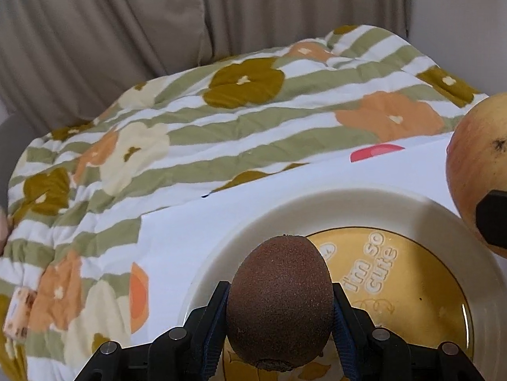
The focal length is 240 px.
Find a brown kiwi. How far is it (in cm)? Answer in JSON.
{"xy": [278, 312], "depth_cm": 8.4}
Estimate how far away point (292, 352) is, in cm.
8.2
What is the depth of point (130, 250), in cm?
43.3
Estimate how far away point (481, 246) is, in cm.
11.1
